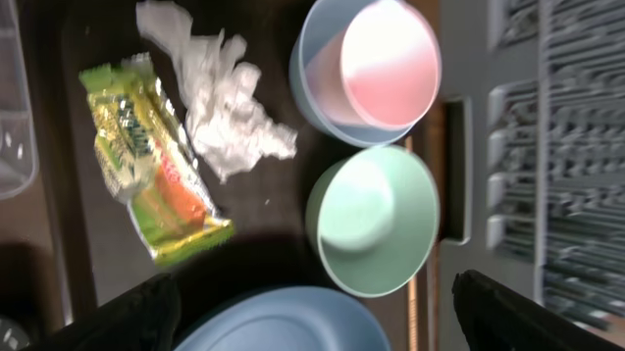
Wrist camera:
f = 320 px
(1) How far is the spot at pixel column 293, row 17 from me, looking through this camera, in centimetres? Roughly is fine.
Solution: 26 centimetres
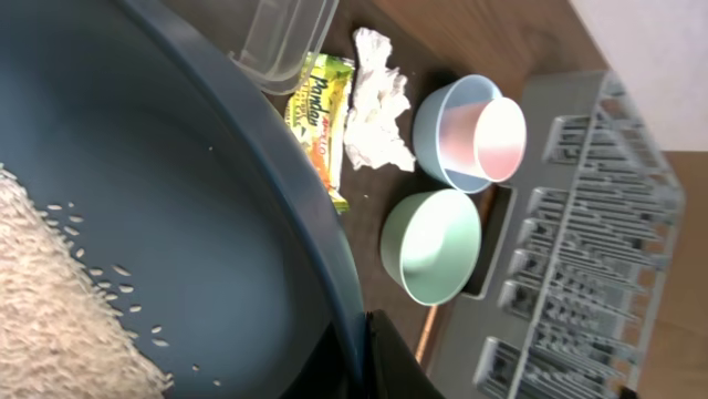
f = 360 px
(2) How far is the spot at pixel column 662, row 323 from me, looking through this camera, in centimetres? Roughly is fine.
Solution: 81 centimetres
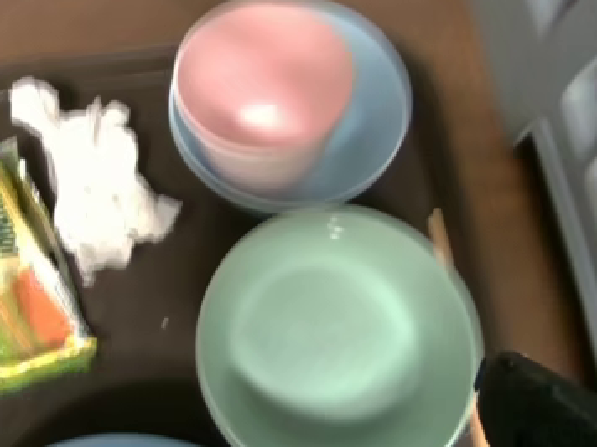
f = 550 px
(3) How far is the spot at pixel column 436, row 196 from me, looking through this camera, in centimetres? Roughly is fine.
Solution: 32 centimetres
